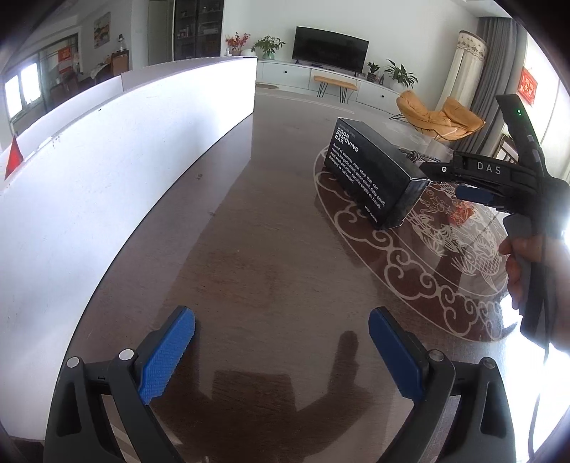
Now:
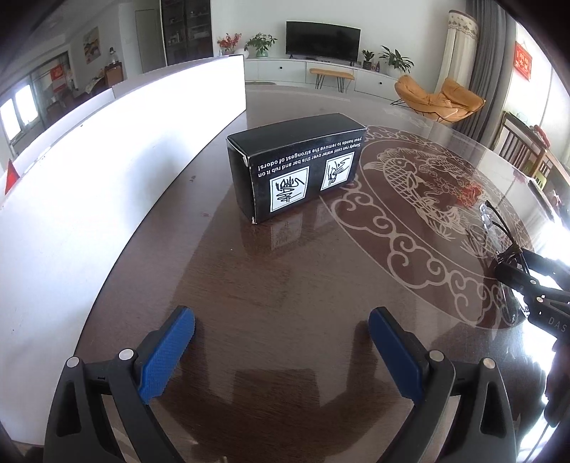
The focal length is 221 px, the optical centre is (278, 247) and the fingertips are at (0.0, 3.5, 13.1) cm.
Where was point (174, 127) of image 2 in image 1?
[186, 122]
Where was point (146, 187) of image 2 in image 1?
[153, 181]
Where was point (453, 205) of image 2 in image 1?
[446, 224]
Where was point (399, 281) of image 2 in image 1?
[394, 292]
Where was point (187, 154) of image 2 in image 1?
[196, 151]
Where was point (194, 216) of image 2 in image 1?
[198, 214]
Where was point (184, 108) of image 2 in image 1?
[197, 106]
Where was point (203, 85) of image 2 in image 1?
[216, 84]
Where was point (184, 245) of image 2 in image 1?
[187, 242]
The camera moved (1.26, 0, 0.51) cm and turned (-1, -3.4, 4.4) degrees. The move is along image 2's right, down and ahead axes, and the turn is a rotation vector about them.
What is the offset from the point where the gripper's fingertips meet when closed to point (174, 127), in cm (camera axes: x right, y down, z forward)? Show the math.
Same point in image 1: (186, 122)
Lens distortion: too large to triangulate
Depth by eye: about 17.0 cm
Right of the camera: about -10.0 cm
Down from the camera: about -11.4 cm
From the fingertips = (right, down, depth) - fingertips = (-10.0, -11.4, 17.0) - (0.0, 3.5, 13.1) = (-10.0, -14.9, 3.9) cm
Would closing now pinch that exact spot? no
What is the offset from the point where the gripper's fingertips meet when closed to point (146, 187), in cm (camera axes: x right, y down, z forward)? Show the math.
Same point in image 1: (153, 181)
Lens distortion: too large to triangulate
Depth by eye: about 16.0 cm
Right of the camera: about -11.4 cm
Down from the camera: about -5.2 cm
From the fingertips = (right, down, depth) - fingertips = (-11.4, -5.2, 16.0) - (0.0, 3.5, 13.1) = (-11.4, -8.7, 2.9) cm
Would closing now pinch that exact spot? no
